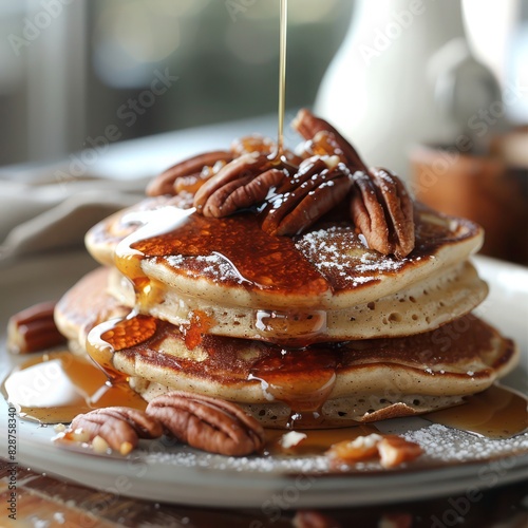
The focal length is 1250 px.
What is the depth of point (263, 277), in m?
0.31
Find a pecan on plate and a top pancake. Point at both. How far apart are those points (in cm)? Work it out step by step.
Pecan on plate: pixel (208, 422), depth ~ 29.2 cm
Top pancake: pixel (269, 257), depth ~ 31.5 cm
Difference in the image plane ~ 4.1 cm
Depth difference = 31.5 - 29.2 = 2.3 cm
Distance = sqrt(difference in the image plane**2 + depth difference**2) = sqrt(4.1**2 + 2.3**2) = 4.7 cm
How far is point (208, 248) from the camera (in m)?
0.32
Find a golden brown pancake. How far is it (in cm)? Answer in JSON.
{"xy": [290, 371], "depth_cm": 30.8}
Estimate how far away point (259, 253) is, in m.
0.32
